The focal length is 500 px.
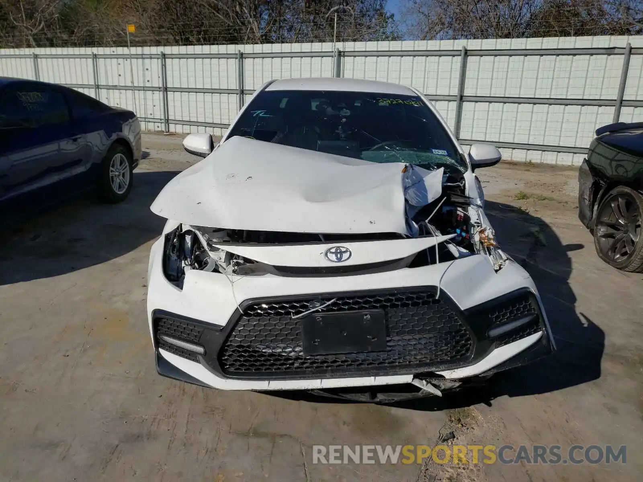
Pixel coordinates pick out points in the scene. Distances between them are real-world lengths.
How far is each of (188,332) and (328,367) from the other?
2.11 ft

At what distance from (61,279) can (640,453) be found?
4.12 meters

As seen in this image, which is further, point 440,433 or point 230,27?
point 230,27

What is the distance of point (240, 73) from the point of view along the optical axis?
1222 cm

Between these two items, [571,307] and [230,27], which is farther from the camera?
[230,27]

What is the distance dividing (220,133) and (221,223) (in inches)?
443

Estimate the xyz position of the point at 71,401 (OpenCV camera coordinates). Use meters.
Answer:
(-1.33, 0.85, 2.67)

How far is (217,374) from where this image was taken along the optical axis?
87.2 inches

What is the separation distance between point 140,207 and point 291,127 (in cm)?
326

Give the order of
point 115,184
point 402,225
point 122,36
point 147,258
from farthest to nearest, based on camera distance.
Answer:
point 122,36 → point 115,184 → point 147,258 → point 402,225

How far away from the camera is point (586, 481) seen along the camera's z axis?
2.19m

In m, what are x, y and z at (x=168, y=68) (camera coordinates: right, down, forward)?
(-4.02, -4.53, 13.16)

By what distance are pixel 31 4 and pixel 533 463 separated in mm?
27270

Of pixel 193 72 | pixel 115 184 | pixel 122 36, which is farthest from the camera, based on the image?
pixel 122 36

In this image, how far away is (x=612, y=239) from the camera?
4730 millimetres

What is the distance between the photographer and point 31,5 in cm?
2256

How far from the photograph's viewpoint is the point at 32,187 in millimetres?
4598

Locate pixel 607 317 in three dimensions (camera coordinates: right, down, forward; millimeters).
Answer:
(2095, 563, 3664)

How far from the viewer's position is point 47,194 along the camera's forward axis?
189 inches

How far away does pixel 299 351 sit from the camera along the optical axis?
2.19 meters

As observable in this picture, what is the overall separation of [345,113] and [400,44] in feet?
26.1

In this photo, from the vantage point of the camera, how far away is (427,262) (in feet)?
7.66

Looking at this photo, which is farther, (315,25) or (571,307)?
(315,25)
